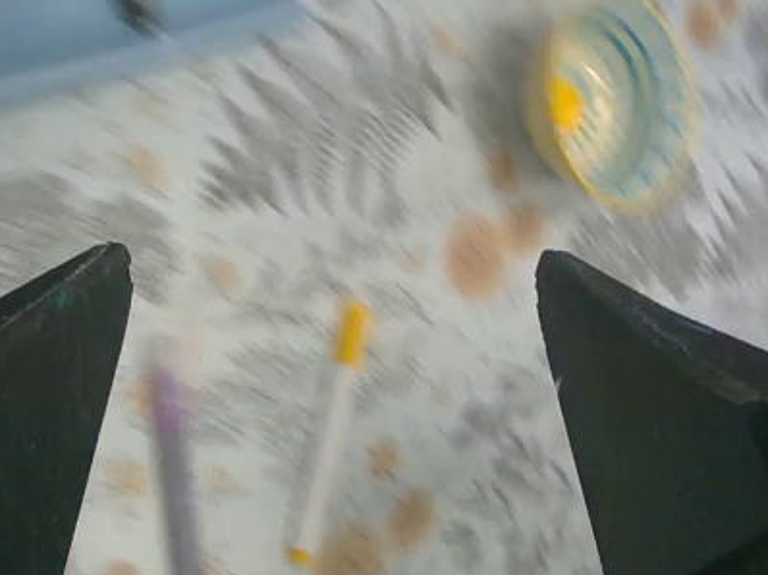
Prompt: To set a cup at the far left of the pair in the image, next to which object should it go, the purple pen near (166, 390) or the yellow pen near (356, 325)?
Response: the purple pen

Prompt: If this picture were projected onto a screen, which side would the purple pen near (166, 390) be on for the audience in front: left or right?
Response: left

